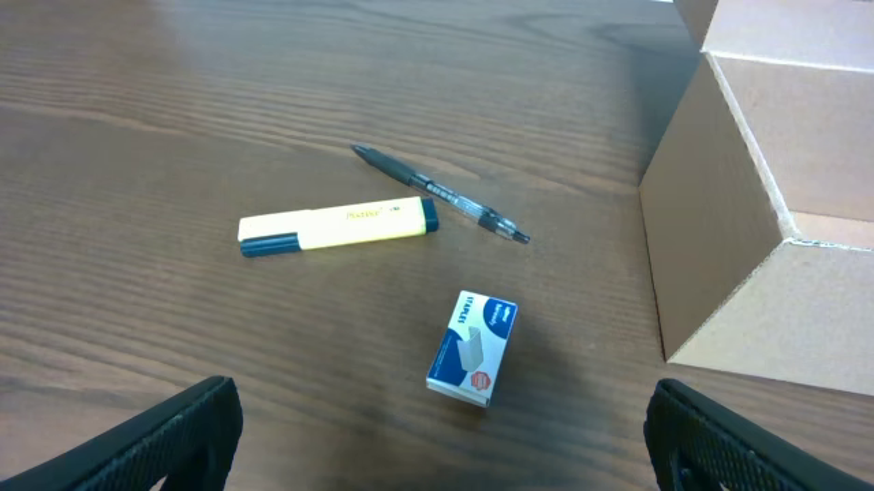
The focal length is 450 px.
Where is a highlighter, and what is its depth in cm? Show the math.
Location: (298, 231)
Opposite edges: (238, 238), (436, 214)
Size in the image = √((436 - 238)² + (238 - 214)²) = 199 px
Actual size ≈ 11.6 cm
Depth = focal length · actual size / size in the image = 450 · 11.6 / 199 = 26.2 cm
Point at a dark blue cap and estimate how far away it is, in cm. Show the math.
Location: (275, 244)
Opposite edges: (240, 249), (298, 241)
Size in the image = √((298 - 240)² + (249 - 241)²) = 59 px
Actual size ≈ 3.3 cm
Depth = focal length · actual size / size in the image = 450 · 3.3 / 59 = 25.2 cm
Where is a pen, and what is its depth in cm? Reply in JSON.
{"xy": [493, 222], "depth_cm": 27.7}
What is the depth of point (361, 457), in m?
0.20
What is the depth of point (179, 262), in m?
0.26
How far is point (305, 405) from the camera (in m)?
0.21
